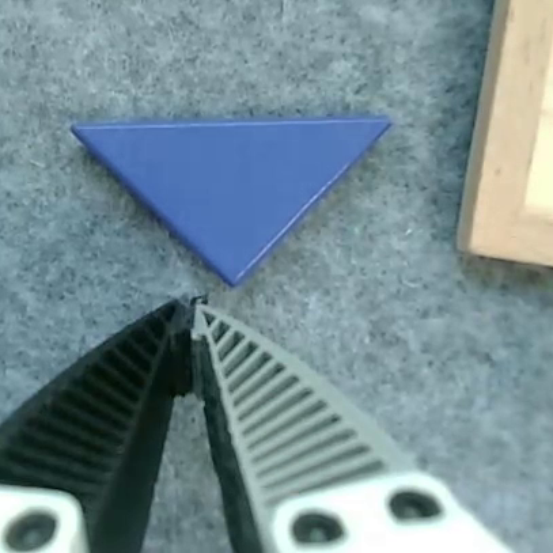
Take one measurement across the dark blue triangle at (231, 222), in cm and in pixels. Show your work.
Real span ≈ 3.2 cm
Endpoints: (230, 122), (233, 286)
Apparent span = √((233 − 230)² + (286 − 122)²) = 164 px
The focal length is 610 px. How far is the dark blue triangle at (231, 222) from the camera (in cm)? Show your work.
Distance = focal length × real span ÷ apparent span = 610 × 3.2 ÷ 164 = 11.9 cm
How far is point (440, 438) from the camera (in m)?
0.12
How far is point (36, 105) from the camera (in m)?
0.13
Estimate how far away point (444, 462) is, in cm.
12.3
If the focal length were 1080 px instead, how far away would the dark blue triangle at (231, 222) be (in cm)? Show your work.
Distance = focal length × real span ÷ apparent span = 1080 × 3.2 ÷ 164 = 21.1 cm
